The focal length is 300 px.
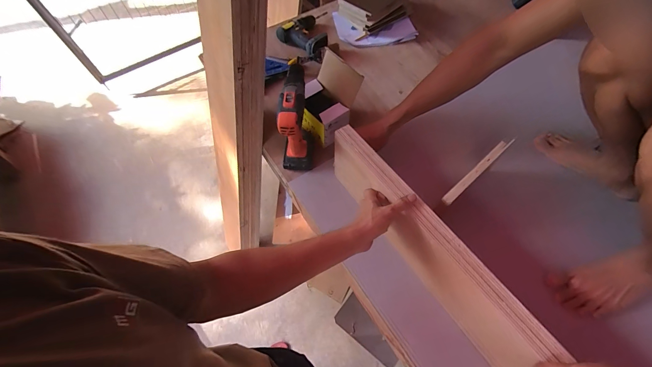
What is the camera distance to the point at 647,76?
46.4 cm

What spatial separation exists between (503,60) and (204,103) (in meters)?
2.001

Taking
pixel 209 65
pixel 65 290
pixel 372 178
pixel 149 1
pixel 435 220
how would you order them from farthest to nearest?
pixel 149 1
pixel 209 65
pixel 372 178
pixel 435 220
pixel 65 290

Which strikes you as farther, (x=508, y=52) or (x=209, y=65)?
(x=209, y=65)

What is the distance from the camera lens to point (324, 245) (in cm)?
48.2

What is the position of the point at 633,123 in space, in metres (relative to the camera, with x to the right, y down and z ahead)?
(0.527, -0.104, 0.514)

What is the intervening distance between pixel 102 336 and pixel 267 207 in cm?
150.1

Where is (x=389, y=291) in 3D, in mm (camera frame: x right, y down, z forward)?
(155, 264, 733)

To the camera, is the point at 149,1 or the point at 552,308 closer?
the point at 552,308

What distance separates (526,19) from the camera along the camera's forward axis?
521 millimetres

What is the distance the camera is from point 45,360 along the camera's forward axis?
0.181m

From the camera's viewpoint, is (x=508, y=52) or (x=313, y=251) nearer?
(x=313, y=251)

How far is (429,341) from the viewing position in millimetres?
685

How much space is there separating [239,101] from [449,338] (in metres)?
0.727

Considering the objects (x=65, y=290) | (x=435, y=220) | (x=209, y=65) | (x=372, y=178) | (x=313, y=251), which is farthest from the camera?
(x=209, y=65)

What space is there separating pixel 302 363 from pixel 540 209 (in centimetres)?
64.0

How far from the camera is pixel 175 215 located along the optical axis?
1763 mm

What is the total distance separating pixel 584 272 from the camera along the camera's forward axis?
624 mm

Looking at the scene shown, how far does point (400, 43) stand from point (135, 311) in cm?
111.0

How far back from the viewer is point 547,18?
51.2 cm

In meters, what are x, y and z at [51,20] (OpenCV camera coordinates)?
(-1.364, -0.813, 1.493)

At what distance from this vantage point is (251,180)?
953 mm

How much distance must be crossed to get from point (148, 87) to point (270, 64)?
171.5cm
